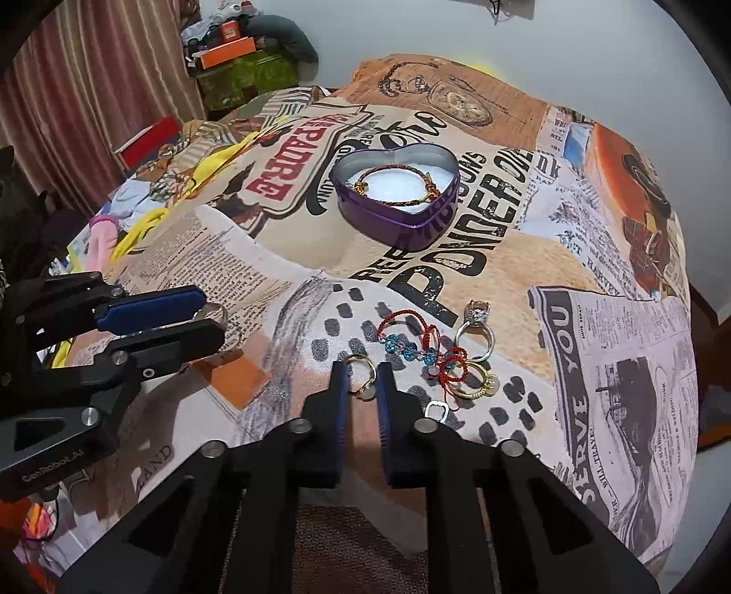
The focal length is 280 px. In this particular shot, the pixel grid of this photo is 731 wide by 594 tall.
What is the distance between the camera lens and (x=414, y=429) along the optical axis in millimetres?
76

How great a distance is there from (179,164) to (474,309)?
0.858 m

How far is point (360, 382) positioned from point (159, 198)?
730mm

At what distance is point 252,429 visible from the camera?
0.106m

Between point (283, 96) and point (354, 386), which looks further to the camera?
point (283, 96)

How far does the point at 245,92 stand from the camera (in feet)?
2.946

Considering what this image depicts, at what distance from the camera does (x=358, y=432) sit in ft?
0.357

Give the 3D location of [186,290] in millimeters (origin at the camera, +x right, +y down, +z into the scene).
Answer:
(-84, -6, 123)

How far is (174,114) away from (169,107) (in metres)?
0.065

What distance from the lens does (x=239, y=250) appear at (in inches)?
8.06

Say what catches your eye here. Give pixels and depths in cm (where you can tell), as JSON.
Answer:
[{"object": "braided gold-and-brown bracelet", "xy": [395, 185]}, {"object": "big clear stone", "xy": [476, 331]}, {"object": "small silver clasp", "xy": [437, 409], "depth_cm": 11.5}, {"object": "small gold ring", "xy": [361, 371]}]

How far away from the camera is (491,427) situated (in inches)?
4.27

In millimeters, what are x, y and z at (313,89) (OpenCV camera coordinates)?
(-149, -738, 770)

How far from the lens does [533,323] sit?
13.6 cm

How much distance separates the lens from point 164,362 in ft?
0.294

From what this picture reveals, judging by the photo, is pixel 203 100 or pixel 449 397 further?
pixel 203 100

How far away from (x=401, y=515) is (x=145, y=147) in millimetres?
1296

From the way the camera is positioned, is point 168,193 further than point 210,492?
Yes
